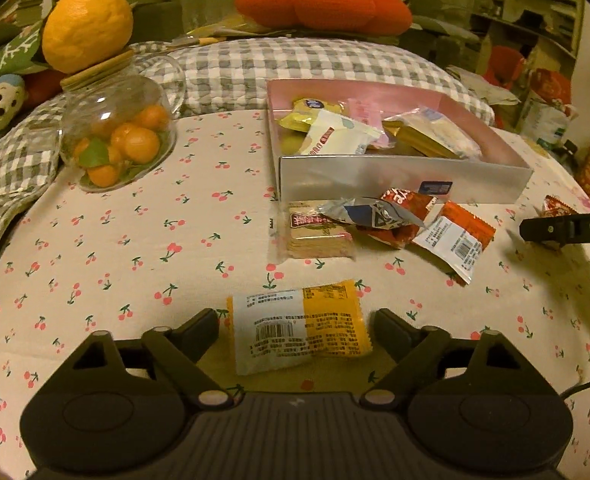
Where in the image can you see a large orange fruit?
[87,27]

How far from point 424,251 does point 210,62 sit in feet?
1.136

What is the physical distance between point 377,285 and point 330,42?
1.357 ft

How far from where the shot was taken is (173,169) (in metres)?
0.257

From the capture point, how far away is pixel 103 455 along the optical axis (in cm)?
3.2

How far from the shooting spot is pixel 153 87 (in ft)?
0.821

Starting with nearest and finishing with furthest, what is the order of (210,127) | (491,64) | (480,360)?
(480,360) < (210,127) < (491,64)

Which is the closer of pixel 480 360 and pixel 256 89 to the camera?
pixel 480 360

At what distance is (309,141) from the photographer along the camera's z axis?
23.4 centimetres

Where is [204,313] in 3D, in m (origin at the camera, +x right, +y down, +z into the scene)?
(-0.043, 0.035, 0.127)

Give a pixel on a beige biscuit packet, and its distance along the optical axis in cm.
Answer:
(317, 234), 17.4 cm

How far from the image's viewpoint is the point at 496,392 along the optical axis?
48 millimetres

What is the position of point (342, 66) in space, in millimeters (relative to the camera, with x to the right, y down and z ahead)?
(67, -245, 340)

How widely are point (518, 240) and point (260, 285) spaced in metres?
0.225

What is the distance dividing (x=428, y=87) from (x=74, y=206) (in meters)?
0.495

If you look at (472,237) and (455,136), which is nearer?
(472,237)

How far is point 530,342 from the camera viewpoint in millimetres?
132

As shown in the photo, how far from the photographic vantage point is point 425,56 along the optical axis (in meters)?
1.513

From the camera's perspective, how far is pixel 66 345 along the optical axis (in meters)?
0.133
